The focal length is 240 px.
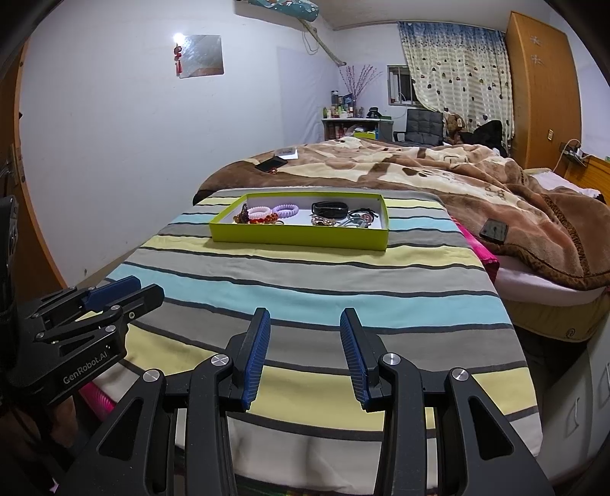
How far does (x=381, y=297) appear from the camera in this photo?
23.7 cm

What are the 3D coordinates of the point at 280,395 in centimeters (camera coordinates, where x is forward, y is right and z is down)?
(15.2, -1.7, 10.4)

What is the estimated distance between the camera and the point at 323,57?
2066mm

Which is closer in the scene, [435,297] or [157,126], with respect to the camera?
[435,297]

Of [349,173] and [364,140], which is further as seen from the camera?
[364,140]

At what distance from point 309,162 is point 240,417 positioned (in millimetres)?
1088

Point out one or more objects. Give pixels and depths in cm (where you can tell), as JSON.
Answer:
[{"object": "black band", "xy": [330, 208]}, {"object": "dark remote", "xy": [494, 231], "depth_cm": 47.8}, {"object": "lime-green tray", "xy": [297, 239], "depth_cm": 33.2}]

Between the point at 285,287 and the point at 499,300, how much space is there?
0.857 ft

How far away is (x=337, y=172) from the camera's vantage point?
91.7cm

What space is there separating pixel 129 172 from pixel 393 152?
166.0 centimetres

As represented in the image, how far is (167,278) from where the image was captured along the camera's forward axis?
29.2cm

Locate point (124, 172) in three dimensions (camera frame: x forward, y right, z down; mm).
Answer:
(1104, -1148, -537)

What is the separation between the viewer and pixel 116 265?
121.2 cm

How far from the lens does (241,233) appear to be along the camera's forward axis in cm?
34.9

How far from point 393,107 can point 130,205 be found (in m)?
2.830

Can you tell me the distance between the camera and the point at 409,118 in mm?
2115

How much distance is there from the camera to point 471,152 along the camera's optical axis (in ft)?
3.428
